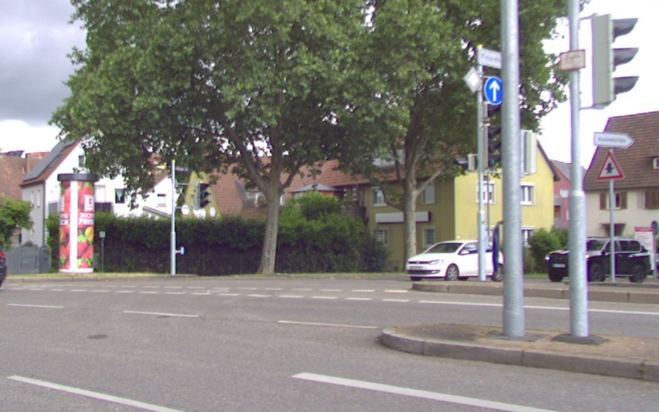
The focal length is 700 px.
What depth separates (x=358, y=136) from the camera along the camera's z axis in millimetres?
32588

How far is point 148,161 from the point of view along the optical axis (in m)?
29.8

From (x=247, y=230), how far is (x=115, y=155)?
13604 millimetres

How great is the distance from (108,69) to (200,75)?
3840 millimetres

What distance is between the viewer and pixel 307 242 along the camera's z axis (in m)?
39.4

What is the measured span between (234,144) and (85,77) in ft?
32.7

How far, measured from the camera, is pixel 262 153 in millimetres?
36215

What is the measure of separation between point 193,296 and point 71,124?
54.5 ft

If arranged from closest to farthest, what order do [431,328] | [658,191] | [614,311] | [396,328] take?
[431,328]
[396,328]
[614,311]
[658,191]

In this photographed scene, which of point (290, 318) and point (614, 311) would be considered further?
point (614, 311)

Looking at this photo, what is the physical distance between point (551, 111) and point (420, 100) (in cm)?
501

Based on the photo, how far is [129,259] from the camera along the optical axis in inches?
1511

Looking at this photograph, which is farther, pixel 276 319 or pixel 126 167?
pixel 126 167

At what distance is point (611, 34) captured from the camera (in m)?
7.65

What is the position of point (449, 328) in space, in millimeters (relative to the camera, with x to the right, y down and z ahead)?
(1326, 1373, 8407)

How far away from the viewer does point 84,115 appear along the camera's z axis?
2429 centimetres

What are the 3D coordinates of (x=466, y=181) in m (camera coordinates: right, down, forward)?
(8.43, -1.51, 46.64)

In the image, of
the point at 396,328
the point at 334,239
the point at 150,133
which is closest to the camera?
the point at 396,328

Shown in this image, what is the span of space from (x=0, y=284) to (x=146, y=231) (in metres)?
23.0

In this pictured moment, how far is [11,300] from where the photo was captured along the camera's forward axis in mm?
13411

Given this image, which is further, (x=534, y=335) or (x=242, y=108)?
(x=242, y=108)

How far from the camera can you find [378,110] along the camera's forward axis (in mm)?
25664

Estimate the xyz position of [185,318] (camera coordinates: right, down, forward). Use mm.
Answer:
(-2209, 1683, 10561)
